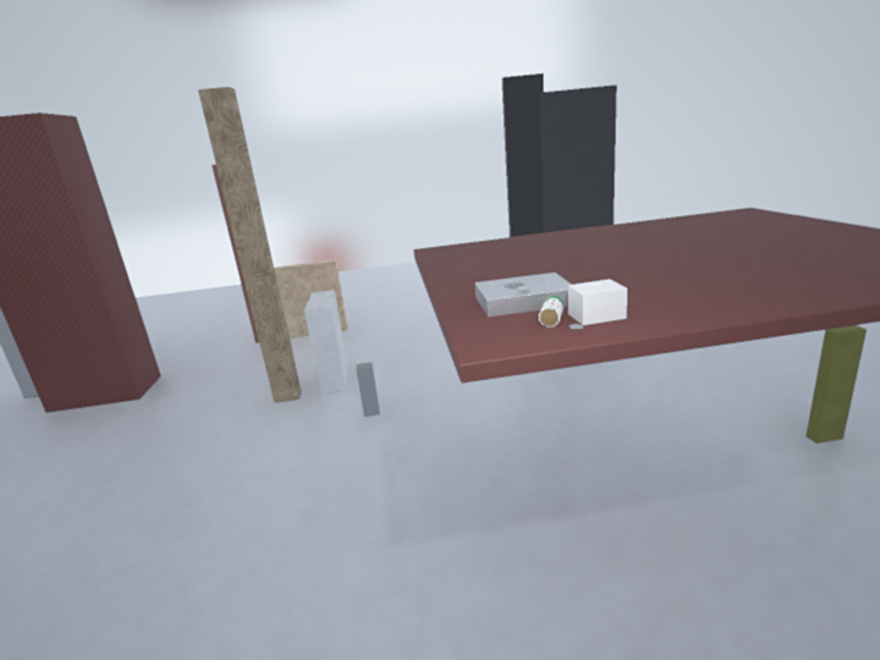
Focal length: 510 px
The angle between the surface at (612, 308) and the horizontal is 90°.
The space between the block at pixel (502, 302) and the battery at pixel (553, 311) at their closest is 2.4 centimetres.
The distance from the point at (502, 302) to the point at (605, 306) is 17.2 centimetres.
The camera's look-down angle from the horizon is 21°.
